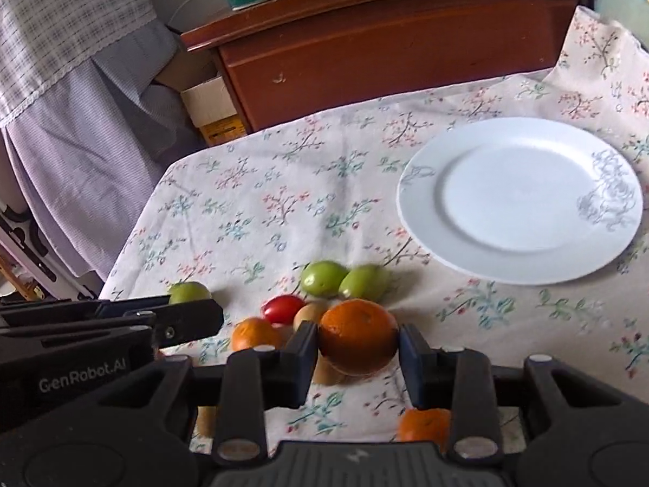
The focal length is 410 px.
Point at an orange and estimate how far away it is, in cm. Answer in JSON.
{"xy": [357, 337], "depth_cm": 13.6}
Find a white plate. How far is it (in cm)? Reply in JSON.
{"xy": [517, 200], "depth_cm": 30.6}
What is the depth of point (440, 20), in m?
0.393
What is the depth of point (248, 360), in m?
0.090
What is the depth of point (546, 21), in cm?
37.8
